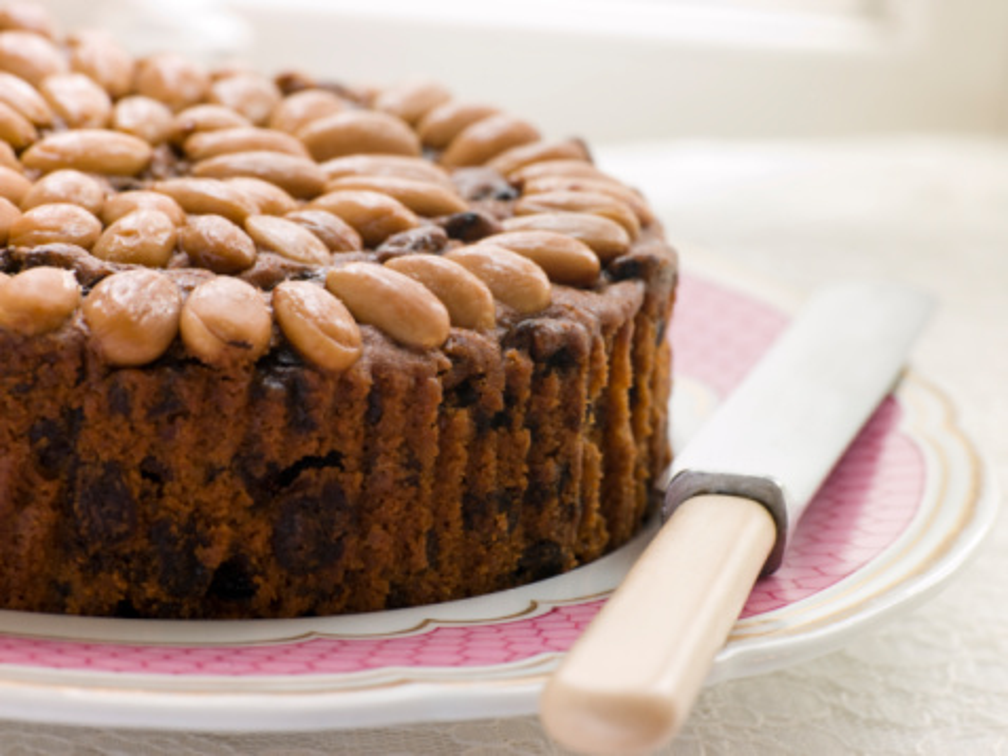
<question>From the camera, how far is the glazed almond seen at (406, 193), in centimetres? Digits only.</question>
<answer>32.0</answer>
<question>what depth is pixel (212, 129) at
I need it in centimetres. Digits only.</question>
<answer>34.5</answer>
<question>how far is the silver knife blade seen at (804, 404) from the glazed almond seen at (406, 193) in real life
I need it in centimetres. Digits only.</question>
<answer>7.2</answer>
